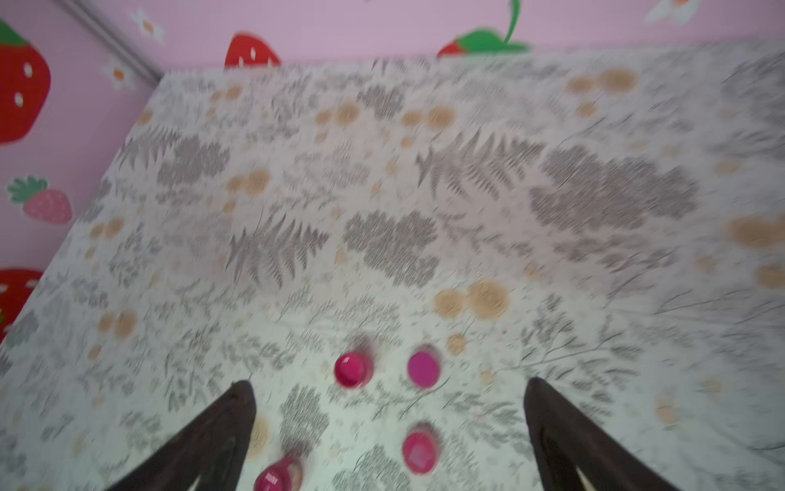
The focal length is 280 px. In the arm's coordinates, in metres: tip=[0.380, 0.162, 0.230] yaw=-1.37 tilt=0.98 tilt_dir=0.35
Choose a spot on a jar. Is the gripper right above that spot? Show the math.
Jar: pixel (351, 369)
Spot straight below the gripper: (433, 400)
Offset right in the picture ≈ -0.081 m
Offset up in the picture ≈ 0.026 m
Picture right, in the arm's axes = (cos(yaw), sin(yaw)) = (cos(-1.37), sin(-1.37)) = (0.199, -0.980)
Picture up, in the arm's axes = (-sin(yaw), cos(yaw)) = (0.980, 0.199)
Move = offset right × picture right + offset up × picture up = -0.081 × (0.199, -0.980) + 0.026 × (0.980, 0.199) = (0.009, 0.085) m
Target = tip + move = (0.380, 0.162) + (0.009, 0.085) = (0.389, 0.247) m
Length of the move = √(0.009² + 0.085²) = 0.085 m
Lined up (within 0.02 m)? 0.085 ≥ 0.02, so no
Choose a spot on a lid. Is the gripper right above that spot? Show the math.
Lid: pixel (423, 369)
Spot straight below the gripper: (433, 400)
Offset right in the picture ≈ -0.008 m
Offset up in the picture ≈ 0.026 m
Picture right, in the arm's axes = (cos(yaw), sin(yaw)) = (cos(-1.37), sin(-1.37)) = (0.199, -0.980)
Picture up, in the arm's axes = (-sin(yaw), cos(yaw)) = (0.980, 0.199)
Move = offset right × picture right + offset up × picture up = -0.008 × (0.199, -0.980) + 0.026 × (0.980, 0.199) = (0.024, 0.013) m
Target = tip + move = (0.380, 0.162) + (0.024, 0.013) = (0.404, 0.175) m
Length of the move = √(0.024² + 0.013²) = 0.027 m
Lined up (within 0.02 m)? 0.027 ≥ 0.02, so no
